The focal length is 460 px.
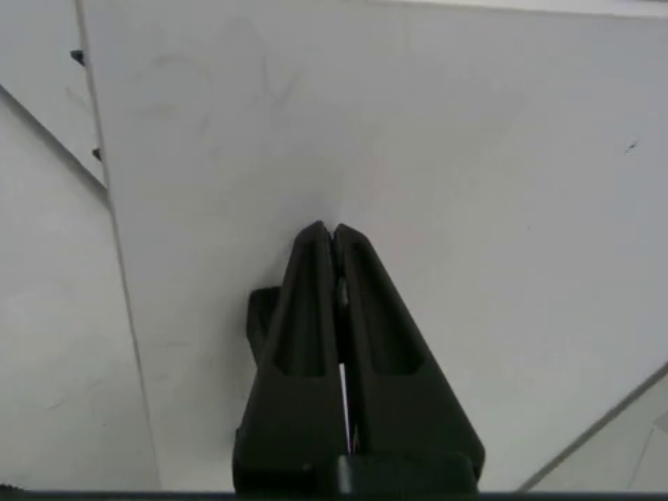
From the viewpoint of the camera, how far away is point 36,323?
784mm

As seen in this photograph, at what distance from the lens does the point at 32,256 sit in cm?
82.0

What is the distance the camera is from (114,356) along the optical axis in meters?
0.815

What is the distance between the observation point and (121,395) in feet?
2.547

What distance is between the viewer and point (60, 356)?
30.43 inches

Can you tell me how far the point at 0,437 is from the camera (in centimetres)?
65.1

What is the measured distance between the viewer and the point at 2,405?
2.242 ft

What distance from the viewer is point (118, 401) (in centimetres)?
76.6
